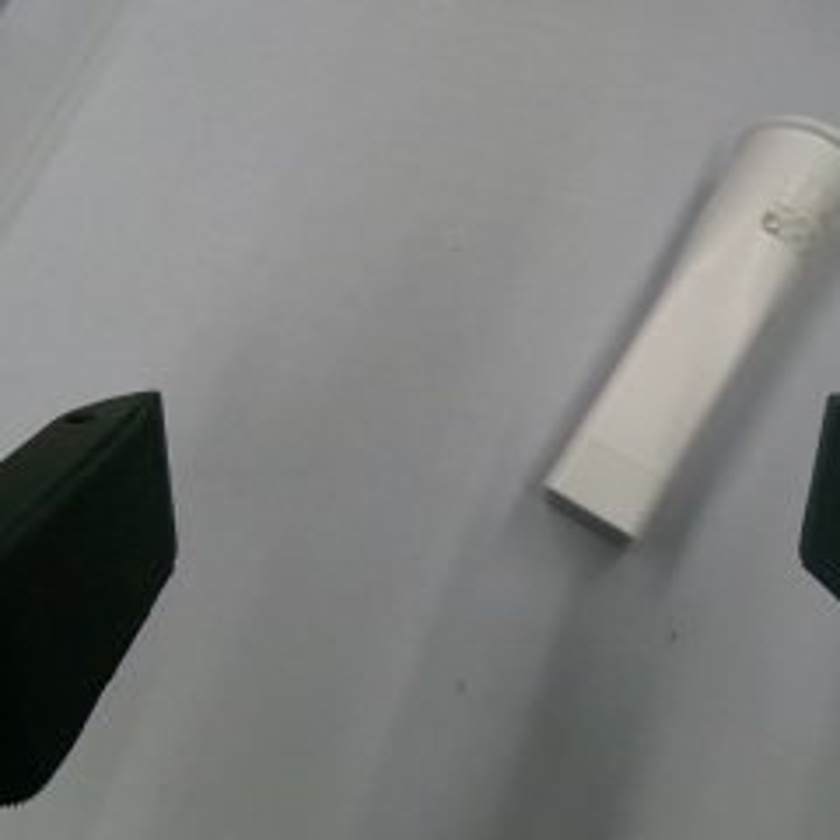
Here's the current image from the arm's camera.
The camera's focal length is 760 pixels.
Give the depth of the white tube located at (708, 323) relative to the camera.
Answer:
around 0.147 meters
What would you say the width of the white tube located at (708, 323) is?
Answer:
around 0.020 meters
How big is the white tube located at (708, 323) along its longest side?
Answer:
around 0.093 meters
